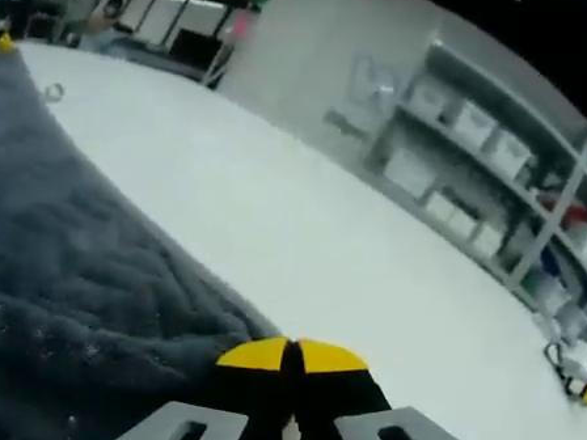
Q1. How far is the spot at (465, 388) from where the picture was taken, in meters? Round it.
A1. 0.16 meters

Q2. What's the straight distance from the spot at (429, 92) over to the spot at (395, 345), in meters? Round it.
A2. 2.04 meters

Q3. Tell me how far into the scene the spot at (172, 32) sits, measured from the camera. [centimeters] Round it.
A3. 321 centimeters

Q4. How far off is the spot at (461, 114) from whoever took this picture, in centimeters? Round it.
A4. 149 centimeters

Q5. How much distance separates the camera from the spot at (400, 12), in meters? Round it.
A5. 2.00 meters

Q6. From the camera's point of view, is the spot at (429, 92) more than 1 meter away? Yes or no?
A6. Yes

